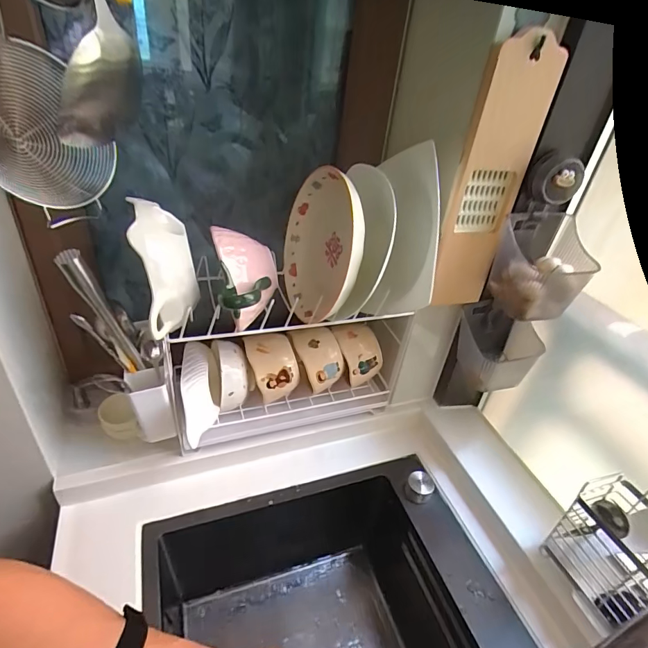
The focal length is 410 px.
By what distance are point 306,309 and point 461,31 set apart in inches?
20.43

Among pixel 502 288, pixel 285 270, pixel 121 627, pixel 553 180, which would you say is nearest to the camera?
pixel 121 627

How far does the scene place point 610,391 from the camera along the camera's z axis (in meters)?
0.742

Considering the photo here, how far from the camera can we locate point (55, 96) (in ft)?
1.419

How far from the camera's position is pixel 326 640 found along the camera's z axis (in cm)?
65.5

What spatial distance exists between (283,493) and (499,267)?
461 millimetres

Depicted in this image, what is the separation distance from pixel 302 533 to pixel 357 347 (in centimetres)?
36.4

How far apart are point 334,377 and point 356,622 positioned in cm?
41.2

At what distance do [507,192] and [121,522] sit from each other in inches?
28.27

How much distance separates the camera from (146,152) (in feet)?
1.907

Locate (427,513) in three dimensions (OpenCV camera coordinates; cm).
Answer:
(16.1, 29.5, 63.9)

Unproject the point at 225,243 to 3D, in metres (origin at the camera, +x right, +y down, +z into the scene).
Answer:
(-0.112, -0.092, 0.465)

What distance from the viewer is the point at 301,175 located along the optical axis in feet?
1.912

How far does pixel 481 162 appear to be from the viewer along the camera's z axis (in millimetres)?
499

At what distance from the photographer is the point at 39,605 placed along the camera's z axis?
1.070 ft

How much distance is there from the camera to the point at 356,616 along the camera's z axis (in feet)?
2.251

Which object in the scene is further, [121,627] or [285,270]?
[285,270]

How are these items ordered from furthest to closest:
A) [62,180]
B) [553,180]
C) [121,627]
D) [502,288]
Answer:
1. [502,288]
2. [553,180]
3. [62,180]
4. [121,627]

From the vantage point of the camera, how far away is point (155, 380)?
0.537 metres

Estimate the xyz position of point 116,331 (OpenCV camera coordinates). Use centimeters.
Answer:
(-25.8, 1.0, 50.8)

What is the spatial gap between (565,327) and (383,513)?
465mm

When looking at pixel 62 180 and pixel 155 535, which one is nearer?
pixel 62 180

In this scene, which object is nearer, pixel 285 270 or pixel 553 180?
pixel 553 180
